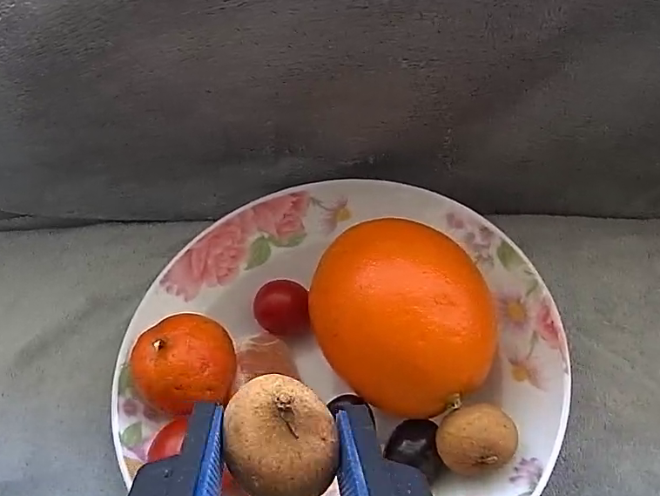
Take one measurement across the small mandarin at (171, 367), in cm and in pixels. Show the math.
Real span ≈ 4.2 cm
Endpoints: (130, 382), (234, 345)
Span in the image = √((234 - 130)² + (382 - 345)²) = 110 px
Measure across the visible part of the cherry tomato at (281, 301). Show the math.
Real span ≈ 2.5 cm
Endpoints: (281, 280), (281, 338)
Span in the image = 338 - 280 = 58 px
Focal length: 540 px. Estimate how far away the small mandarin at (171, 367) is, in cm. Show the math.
Depth = focal length · real span / span in the image = 540 · 4.2 / 110 = 20.6 cm
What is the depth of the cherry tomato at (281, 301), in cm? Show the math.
Depth = focal length · real span / span in the image = 540 · 2.5 / 58 = 23.3 cm
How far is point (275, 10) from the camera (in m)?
0.18
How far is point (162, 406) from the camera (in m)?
0.19
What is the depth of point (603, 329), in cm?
20.2
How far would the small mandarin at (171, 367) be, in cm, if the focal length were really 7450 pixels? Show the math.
Depth = focal length · real span / span in the image = 7450 · 4.2 / 110 = 284.5 cm
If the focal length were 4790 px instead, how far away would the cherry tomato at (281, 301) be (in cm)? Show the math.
Depth = focal length · real span / span in the image = 4790 · 2.5 / 58 = 206.5 cm
